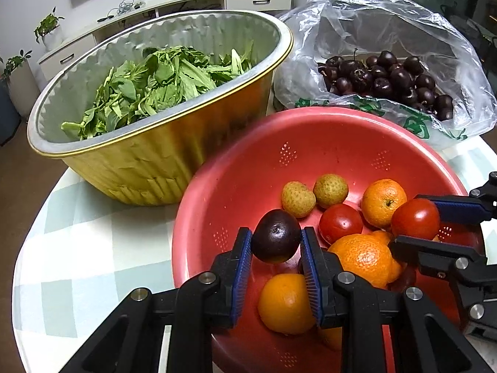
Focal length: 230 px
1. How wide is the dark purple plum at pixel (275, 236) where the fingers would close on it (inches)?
0.9
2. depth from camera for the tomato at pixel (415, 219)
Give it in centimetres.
11.5
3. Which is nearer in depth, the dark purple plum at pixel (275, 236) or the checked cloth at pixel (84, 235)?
dark purple plum
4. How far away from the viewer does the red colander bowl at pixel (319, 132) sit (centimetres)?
16.6
